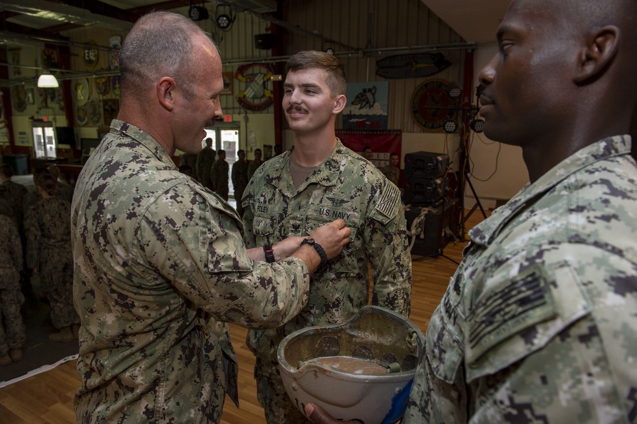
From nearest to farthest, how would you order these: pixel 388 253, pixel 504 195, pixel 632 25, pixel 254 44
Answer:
pixel 632 25 < pixel 388 253 < pixel 504 195 < pixel 254 44

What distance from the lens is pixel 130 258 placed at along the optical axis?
3.54 feet

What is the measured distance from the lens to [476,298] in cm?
69

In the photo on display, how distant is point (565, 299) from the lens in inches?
20.4

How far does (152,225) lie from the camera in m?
1.06

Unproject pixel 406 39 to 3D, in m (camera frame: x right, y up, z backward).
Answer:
(2.02, 3.97, -9.48)

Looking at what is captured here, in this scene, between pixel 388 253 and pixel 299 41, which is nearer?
pixel 388 253

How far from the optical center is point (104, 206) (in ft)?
3.59

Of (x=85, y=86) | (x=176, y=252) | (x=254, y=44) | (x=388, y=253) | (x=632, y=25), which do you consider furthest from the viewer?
(x=85, y=86)

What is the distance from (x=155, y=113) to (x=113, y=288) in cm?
53

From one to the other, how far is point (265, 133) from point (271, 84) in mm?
1326

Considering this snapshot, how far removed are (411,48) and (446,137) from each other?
211 cm

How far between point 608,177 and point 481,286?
0.25m

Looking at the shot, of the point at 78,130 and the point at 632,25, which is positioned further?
the point at 78,130

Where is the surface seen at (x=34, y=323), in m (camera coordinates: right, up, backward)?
(-2.95, -1.15, -4.27)

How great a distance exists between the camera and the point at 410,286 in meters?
1.87

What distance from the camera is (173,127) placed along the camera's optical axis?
4.23ft

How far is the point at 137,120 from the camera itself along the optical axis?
1250 millimetres

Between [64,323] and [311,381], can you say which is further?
[64,323]

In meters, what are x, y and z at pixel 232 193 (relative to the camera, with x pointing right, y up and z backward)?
(-2.55, 0.54, -12.18)

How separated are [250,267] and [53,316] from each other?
365 centimetres

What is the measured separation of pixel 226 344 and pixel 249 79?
429 inches

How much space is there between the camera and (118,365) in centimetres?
120
